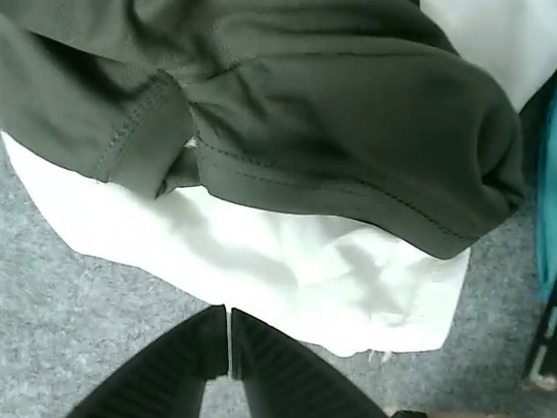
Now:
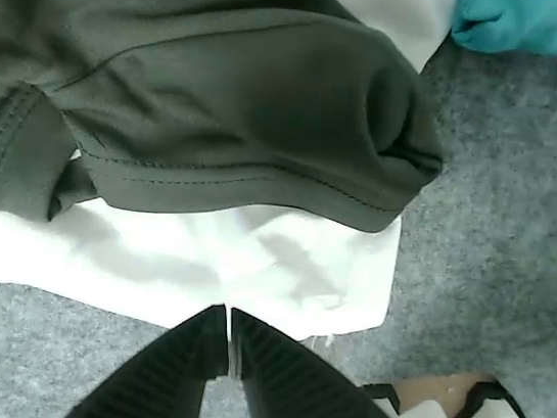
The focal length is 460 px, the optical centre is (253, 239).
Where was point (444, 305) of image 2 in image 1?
[493, 343]
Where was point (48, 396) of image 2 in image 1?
[93, 373]
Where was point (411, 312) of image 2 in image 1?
[460, 345]
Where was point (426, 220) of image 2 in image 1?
[489, 258]
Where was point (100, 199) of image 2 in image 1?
[201, 187]
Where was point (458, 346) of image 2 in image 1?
[500, 387]
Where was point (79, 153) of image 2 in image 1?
[192, 143]
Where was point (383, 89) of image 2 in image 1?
[492, 123]
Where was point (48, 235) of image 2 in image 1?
[152, 213]
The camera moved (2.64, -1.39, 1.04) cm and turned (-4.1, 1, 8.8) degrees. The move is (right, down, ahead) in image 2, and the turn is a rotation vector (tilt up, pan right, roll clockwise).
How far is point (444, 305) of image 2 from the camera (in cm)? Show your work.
Same point in image 1: (493, 343)
Lens distortion: small
Without the rotation = (493, 343) rotated by (4.1, -1, -8.8) degrees = (491, 272)
Parallax in x = 491 - 444 = 47 px
Pixels from centre = 491 - 253 = 238 px
Depth = (focal length * move right - pixels from centre * move ahead) / parallax = (460 * 2.64 - 238 * 1.04) / 47 = (1214.4 - 247.52) / 47 = 966.88 / 47 = 20.6 cm
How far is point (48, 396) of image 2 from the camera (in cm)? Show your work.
Same point in image 1: (93, 373)
Lens distortion: small
Without the rotation = (93, 373) rotated by (4.1, -1, -8.8) degrees = (107, 362)
Parallax in x = 107 - 48 = 59 px
Pixels from centre = 107 - 253 = -146 px
Depth = (focal length * move right - pixels from centre * move ahead) / parallax = (460 * 2.64 - (-146) * 1.04) / 59 = (1214.4 - (-151.84)) / 59 = 1366.24 / 59 = 23.2 cm
